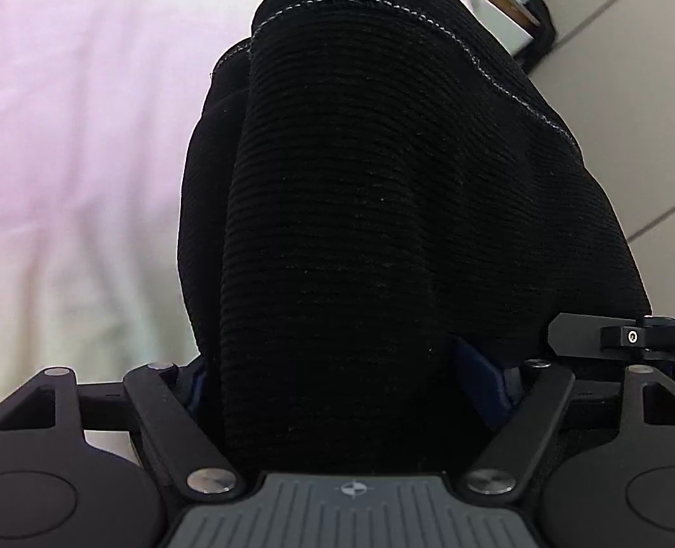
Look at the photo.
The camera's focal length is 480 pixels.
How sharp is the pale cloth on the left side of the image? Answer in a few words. Soft and slightly blurry
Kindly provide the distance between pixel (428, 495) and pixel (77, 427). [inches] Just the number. 2.4
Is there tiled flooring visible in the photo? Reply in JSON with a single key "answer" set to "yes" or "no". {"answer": "yes"}
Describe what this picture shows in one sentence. A close-up view from above a dark gripper shows black ribbed fabric with a line of light stitching, with a pale pinkish cloth on the left and light floor tiles on the right.
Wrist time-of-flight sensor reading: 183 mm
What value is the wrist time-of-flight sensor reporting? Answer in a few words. 183 mm
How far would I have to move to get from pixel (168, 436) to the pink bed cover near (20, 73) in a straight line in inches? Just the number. 11.3
